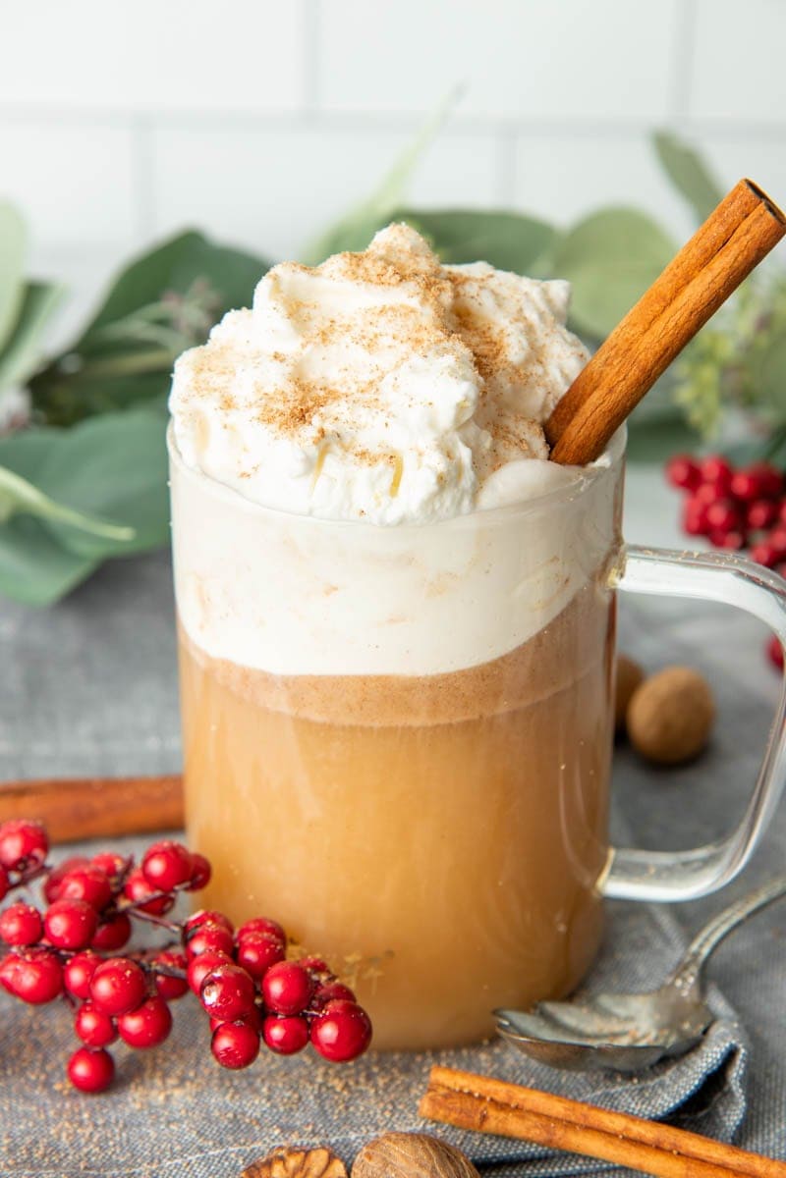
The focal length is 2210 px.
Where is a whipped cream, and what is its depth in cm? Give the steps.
Location: (377, 455)
Edge pixels: (194, 642), (568, 293)
Size in the image = sqrt((568 - 194)^2 + (642 - 293)^2) = 512 px
Real size ≈ 9.0 cm
Distance = focal length * real size / size in the image = 2210 * 9.0 / 512 = 38.8 cm
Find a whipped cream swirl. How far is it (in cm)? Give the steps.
Location: (382, 388)
Edge pixels: (173, 412), (584, 363)
Size in the image = sqrt((584 - 173)^2 + (412 - 363)^2) = 414 px
Real size ≈ 7.3 cm
Distance = focal length * real size / size in the image = 2210 * 7.3 / 414 = 39.0 cm
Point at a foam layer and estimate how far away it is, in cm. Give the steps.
Location: (382, 577)
Edge pixels: (177, 591), (608, 556)
Size in the image = sqrt((608 - 177)^2 + (591 - 556)^2) = 432 px
Real size ≈ 7.6 cm
Distance = focal length * real size / size in the image = 2210 * 7.6 / 432 = 38.9 cm
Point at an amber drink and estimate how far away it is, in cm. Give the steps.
Location: (400, 682)
Edge pixels: (347, 264), (453, 1042)
Size in the image = sqrt((453 - 347)^2 + (1042 - 264)^2) = 785 px
Real size ≈ 14.4 cm
Distance = focal length * real size / size in the image = 2210 * 14.4 / 785 = 40.5 cm
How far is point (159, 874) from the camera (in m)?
0.420
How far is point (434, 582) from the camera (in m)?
0.383
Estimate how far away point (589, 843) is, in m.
0.436
